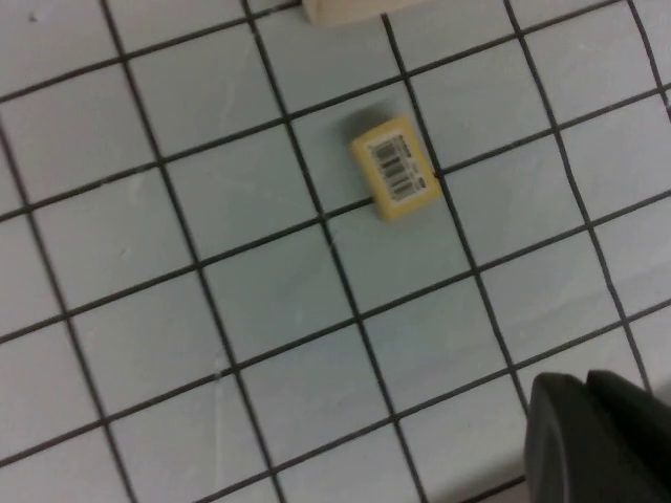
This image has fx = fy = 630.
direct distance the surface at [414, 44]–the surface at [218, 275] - 14.9 centimetres
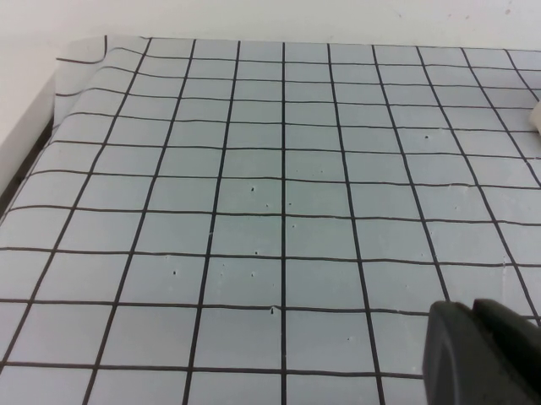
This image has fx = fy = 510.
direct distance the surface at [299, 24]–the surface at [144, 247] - 34.7 centimetres
